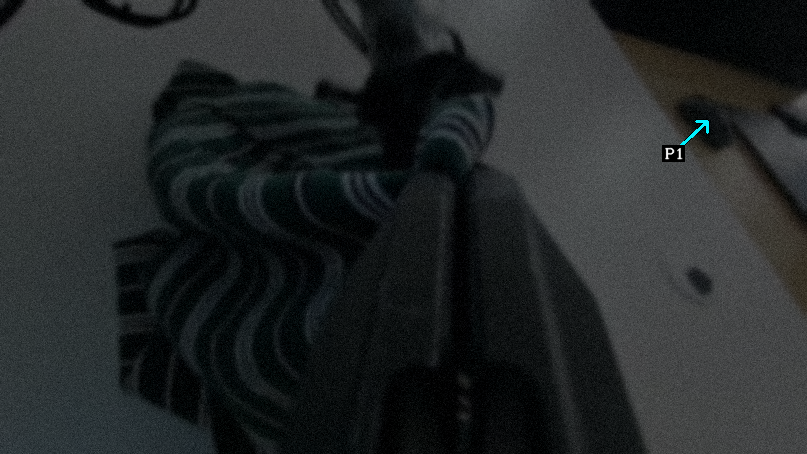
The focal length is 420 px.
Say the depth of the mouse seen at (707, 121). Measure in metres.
0.667m
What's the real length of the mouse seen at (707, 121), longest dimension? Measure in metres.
0.097m
